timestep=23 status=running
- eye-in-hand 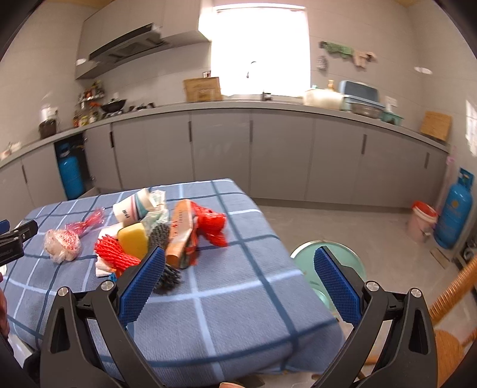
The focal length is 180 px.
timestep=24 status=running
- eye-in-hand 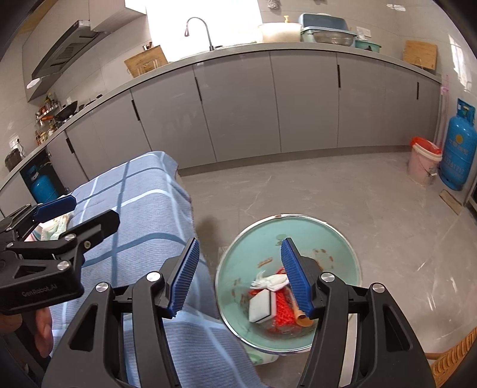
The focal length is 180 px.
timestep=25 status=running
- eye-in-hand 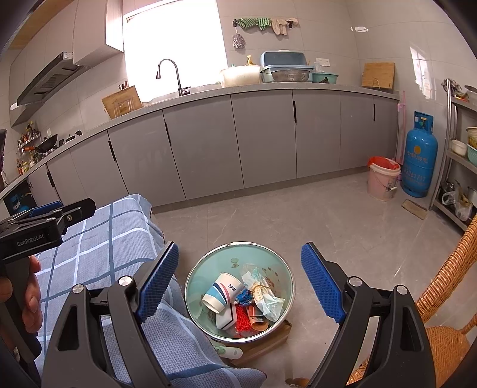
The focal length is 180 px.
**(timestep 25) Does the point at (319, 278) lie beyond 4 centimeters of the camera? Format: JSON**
{"result": true}

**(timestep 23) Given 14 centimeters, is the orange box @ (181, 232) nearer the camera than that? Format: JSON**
{"result": false}

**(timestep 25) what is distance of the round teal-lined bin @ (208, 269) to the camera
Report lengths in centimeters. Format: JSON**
{"result_cm": 40.4}

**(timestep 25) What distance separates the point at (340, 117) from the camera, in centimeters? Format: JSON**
{"result_cm": 115.1}

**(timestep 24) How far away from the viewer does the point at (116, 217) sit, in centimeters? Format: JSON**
{"result_cm": 11.6}

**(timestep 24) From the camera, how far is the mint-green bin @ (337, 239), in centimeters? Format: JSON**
{"result_cm": 26.2}

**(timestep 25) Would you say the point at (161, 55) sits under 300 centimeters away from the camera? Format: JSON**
{"result": true}

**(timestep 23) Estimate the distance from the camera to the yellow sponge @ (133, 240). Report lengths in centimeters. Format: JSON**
{"result_cm": 26.9}

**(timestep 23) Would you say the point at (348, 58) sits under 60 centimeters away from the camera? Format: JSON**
{"result": false}

